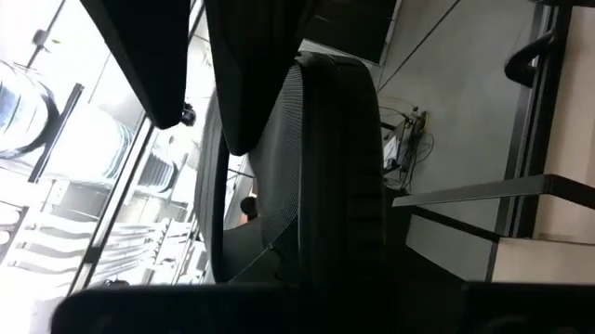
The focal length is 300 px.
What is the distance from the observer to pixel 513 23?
82.59 inches

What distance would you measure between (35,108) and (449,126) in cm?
300.7

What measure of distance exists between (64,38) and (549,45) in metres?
2.922

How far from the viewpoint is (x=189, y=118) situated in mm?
4613

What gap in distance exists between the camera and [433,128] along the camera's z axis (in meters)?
2.786

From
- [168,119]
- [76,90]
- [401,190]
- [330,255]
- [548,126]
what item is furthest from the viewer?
[401,190]

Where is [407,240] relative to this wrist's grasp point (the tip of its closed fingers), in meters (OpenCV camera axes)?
(0.921, 0.597, 2.494)

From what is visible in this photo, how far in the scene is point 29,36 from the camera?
6.691ft

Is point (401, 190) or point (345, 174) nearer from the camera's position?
point (345, 174)

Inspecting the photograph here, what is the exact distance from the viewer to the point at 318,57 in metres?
0.089

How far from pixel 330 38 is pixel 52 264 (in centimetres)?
446.7

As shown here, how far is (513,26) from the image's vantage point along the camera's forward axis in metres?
2.090

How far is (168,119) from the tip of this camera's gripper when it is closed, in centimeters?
7.6

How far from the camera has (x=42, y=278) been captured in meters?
2.449

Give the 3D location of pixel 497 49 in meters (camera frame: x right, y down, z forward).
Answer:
(1.449, -0.883, 2.185)

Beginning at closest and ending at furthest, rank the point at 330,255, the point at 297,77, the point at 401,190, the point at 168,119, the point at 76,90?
the point at 330,255, the point at 297,77, the point at 168,119, the point at 76,90, the point at 401,190

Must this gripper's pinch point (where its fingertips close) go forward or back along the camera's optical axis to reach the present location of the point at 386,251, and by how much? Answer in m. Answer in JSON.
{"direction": "back", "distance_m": 0.039}

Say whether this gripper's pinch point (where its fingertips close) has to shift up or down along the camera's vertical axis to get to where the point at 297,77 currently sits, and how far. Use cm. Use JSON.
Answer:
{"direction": "up", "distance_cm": 4.8}

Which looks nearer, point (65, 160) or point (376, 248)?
point (376, 248)

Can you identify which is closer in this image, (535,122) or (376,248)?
(376,248)

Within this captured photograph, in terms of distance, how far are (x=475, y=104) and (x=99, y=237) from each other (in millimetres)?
3115

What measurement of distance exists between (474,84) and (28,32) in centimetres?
323.5

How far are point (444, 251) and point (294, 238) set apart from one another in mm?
2272

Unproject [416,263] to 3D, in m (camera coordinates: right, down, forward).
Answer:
(0.026, 0.021, 0.066)

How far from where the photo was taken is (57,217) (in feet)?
8.686

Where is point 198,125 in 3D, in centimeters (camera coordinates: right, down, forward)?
(-160.5, -69.7, 474.9)

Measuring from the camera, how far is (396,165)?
10.158 ft
